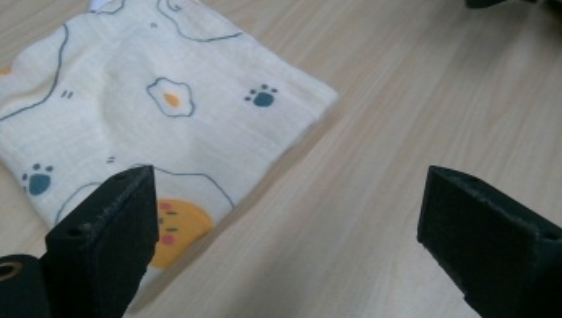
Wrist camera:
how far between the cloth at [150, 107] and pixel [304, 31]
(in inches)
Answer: Estimated: 5.1 in.
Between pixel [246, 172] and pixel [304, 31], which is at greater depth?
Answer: Pixel [304, 31] lies farther out.
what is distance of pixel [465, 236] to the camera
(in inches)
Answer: Close to 3.3 in.
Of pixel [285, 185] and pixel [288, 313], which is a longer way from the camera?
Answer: Probably pixel [285, 185].
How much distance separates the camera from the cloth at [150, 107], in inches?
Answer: 7.2 in, roughly.
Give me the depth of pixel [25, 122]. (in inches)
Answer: About 6.5 in from the camera.
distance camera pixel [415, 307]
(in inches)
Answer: Around 6.2 in.
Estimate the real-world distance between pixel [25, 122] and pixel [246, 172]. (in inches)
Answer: roughly 4.4 in
